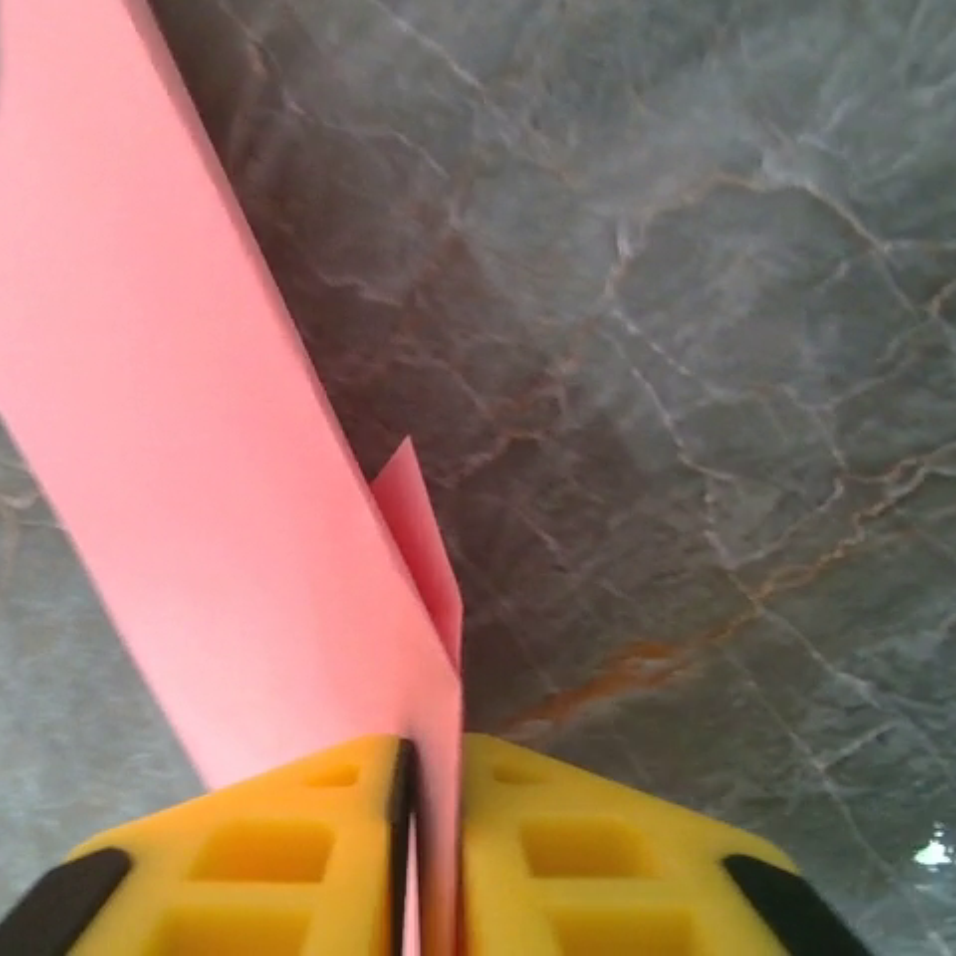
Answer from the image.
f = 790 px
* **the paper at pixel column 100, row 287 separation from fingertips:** 9.5 centimeters
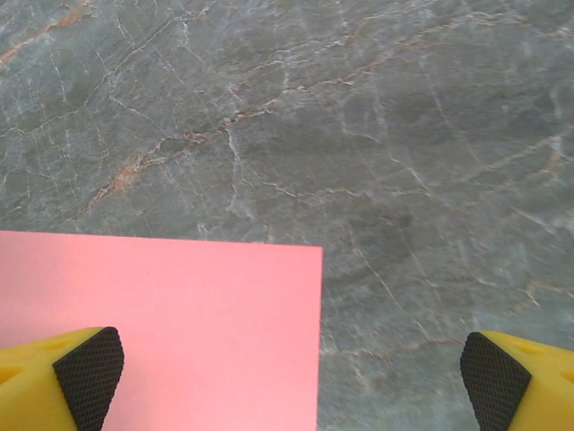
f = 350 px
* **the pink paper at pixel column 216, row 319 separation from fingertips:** 8.3 centimeters
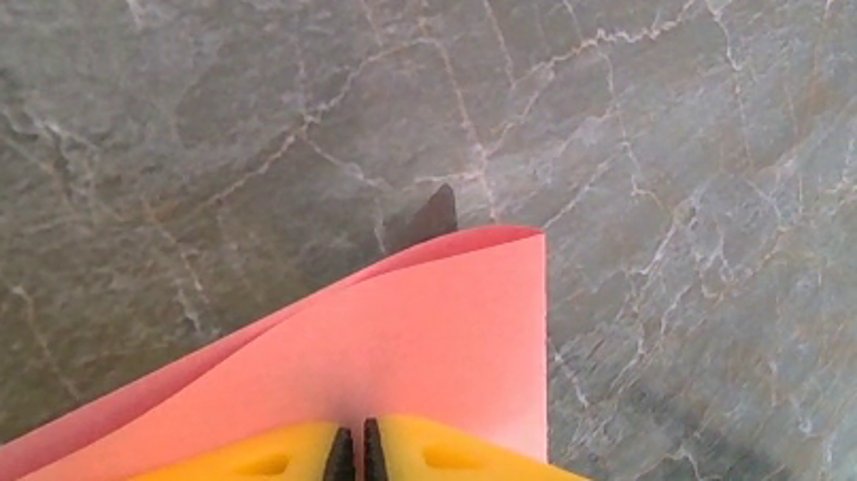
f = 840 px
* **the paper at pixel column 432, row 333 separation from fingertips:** 1.6 centimeters
